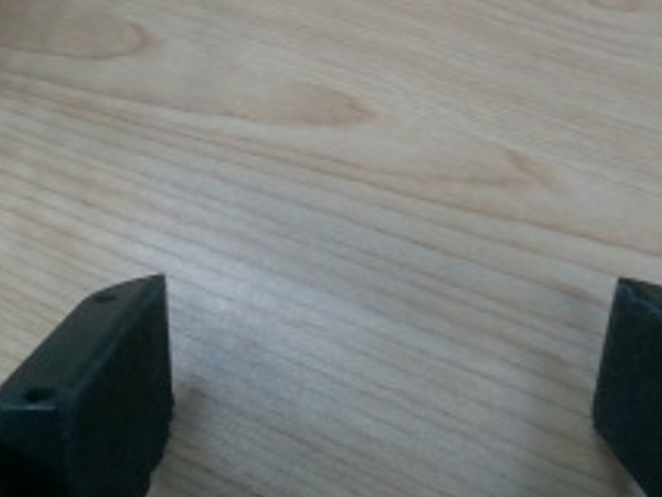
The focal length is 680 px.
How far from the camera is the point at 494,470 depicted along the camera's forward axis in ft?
0.323

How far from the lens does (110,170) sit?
12.8 centimetres

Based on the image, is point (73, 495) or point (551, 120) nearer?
point (73, 495)

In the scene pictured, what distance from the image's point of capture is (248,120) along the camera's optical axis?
0.135 m

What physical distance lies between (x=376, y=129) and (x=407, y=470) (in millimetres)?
66

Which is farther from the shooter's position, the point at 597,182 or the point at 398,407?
the point at 597,182

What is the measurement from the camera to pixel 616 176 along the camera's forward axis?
12.9cm

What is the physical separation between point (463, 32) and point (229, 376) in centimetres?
9.2

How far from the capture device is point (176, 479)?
9.7 cm

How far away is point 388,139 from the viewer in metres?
0.133

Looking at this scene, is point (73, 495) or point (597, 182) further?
point (597, 182)

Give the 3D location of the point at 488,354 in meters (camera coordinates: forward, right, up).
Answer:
(0.109, 0.025, -0.017)

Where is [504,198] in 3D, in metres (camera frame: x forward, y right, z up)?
(0.126, 0.032, 0.009)

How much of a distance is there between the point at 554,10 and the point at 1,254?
0.411 feet

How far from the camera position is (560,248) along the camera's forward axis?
0.394ft

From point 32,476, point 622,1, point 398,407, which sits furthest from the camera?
point 622,1

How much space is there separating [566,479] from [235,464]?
0.160 feet

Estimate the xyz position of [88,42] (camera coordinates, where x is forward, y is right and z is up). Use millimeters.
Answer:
(147, -52, 44)

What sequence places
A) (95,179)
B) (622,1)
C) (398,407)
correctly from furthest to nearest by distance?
(622,1) > (95,179) > (398,407)

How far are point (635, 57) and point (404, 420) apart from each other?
0.095 metres

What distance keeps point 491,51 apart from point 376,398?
82 millimetres

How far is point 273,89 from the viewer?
140 mm

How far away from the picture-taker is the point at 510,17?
0.153 m
